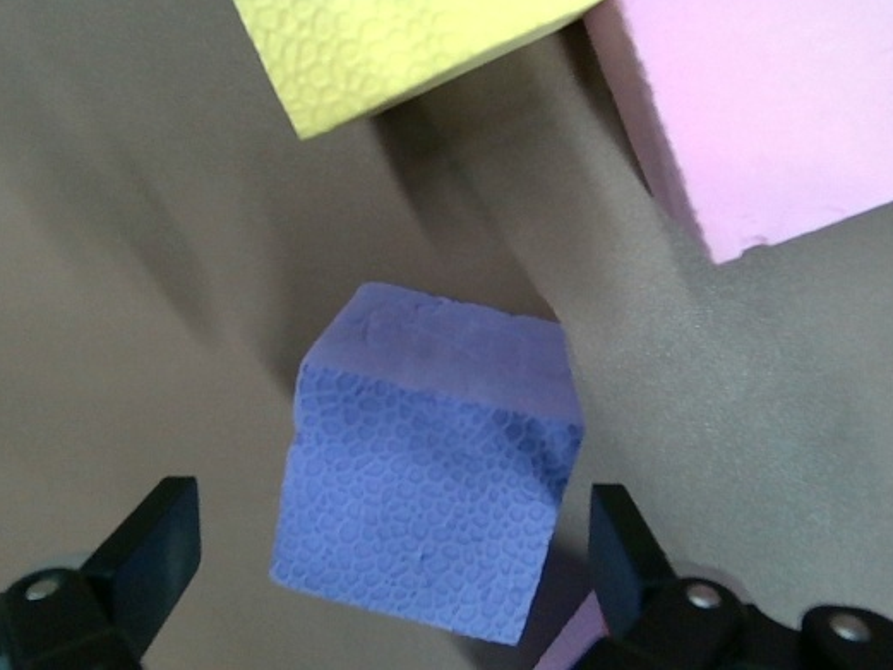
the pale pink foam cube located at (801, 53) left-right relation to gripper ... right
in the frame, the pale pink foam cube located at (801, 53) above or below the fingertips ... above
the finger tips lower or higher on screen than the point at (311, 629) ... higher
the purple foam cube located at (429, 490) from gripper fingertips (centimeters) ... 3.0
